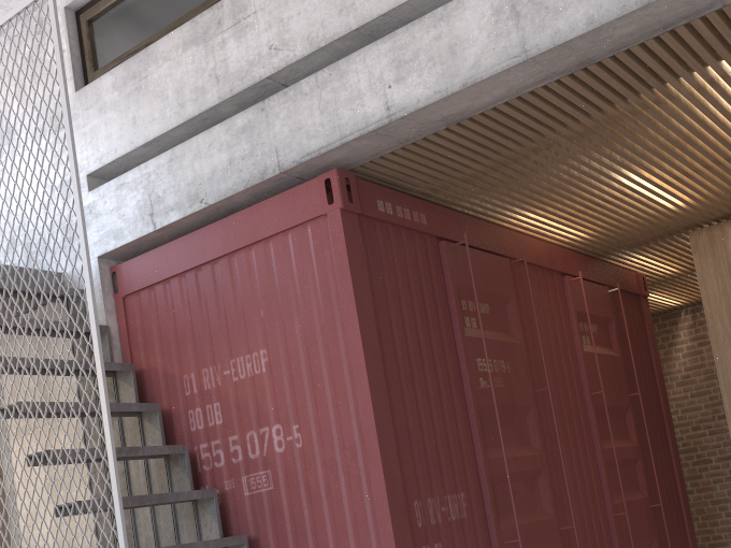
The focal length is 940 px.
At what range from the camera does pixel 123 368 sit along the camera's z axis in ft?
19.2

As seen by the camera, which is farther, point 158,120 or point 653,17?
point 158,120

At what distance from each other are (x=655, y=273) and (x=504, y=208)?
3.47m

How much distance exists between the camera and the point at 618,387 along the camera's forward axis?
784 centimetres

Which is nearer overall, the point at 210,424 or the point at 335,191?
the point at 335,191

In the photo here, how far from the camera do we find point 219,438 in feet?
18.3

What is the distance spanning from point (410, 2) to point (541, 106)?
2.79ft

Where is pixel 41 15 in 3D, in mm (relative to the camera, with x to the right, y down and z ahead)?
(-2220, -1747, 6800)

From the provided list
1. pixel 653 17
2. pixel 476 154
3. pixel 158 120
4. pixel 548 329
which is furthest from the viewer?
pixel 548 329

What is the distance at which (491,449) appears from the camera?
5.85 meters

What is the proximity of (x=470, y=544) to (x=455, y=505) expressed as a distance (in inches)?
10.0

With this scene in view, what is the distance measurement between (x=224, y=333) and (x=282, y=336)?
1.50 ft

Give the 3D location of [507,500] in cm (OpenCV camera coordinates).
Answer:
(91, 143, 585)

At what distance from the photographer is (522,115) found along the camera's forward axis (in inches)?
203

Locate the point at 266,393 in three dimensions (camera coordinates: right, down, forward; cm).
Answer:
(-57, 69, 539)

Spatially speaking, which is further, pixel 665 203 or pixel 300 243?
pixel 665 203

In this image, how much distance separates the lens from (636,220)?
7.52 metres

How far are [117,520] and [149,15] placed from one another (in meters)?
3.38

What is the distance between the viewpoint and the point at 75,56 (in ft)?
21.7

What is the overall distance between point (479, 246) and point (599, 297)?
2.00 metres

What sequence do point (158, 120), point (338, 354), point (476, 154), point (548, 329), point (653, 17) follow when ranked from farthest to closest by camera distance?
1. point (548, 329)
2. point (158, 120)
3. point (476, 154)
4. point (338, 354)
5. point (653, 17)

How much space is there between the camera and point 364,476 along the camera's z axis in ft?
16.2

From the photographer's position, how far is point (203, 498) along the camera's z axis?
5.30 m
